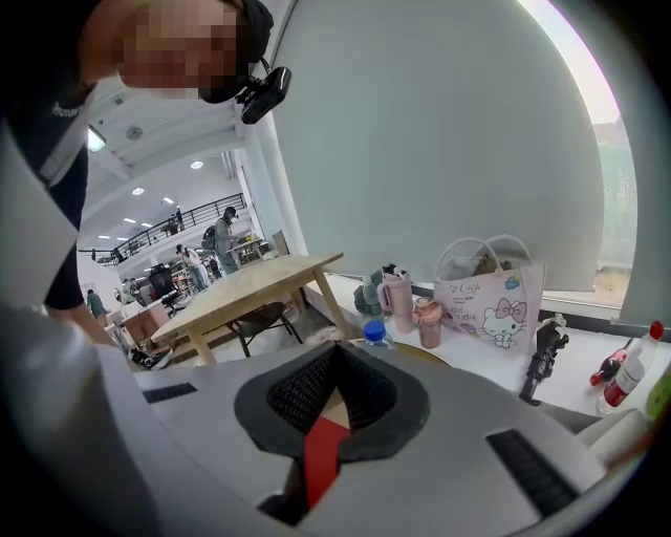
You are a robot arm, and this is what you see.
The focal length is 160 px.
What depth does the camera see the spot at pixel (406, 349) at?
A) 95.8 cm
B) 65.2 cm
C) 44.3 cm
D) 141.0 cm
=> C
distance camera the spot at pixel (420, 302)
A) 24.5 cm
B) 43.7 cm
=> B
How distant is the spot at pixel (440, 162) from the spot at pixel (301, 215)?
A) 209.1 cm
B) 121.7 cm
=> B
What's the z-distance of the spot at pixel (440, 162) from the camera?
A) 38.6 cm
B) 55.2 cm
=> A
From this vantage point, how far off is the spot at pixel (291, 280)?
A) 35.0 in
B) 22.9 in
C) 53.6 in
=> B
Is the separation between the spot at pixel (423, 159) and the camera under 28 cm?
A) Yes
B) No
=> B
